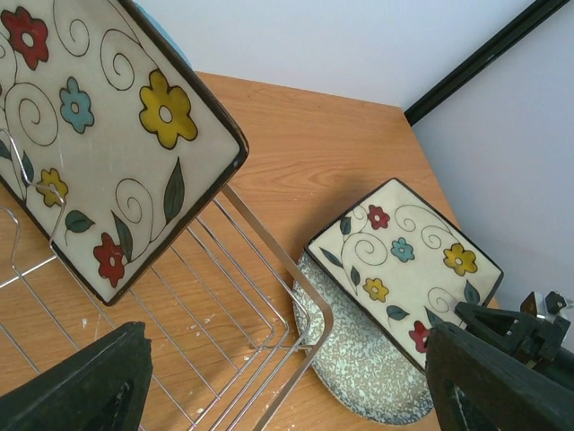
how wide is the square plate near (391, 251), more than 16 centimeters?
[A] Yes [B] No
-> [A] Yes
So which is further, the rack near (226, 345) or the round grey speckled plate near (363, 370)?
[A] the round grey speckled plate [B] the rack
-> [A] the round grey speckled plate
Estimate depth: the square plate near (391, 251).
[A] 88.6 centimeters [B] 301.7 centimeters [C] 163.4 centimeters [D] 48.0 centimeters
-> [D] 48.0 centimeters
